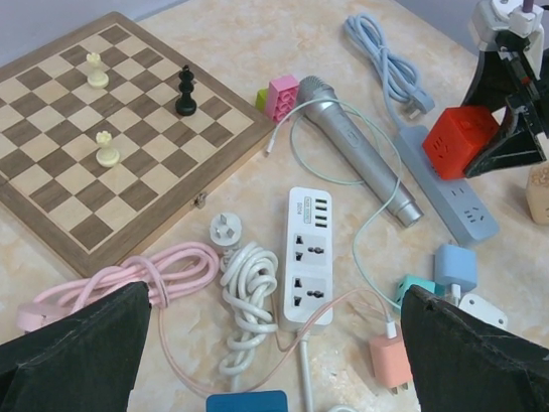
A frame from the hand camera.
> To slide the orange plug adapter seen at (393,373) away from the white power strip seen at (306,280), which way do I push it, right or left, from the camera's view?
right
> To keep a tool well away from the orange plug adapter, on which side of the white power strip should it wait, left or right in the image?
left
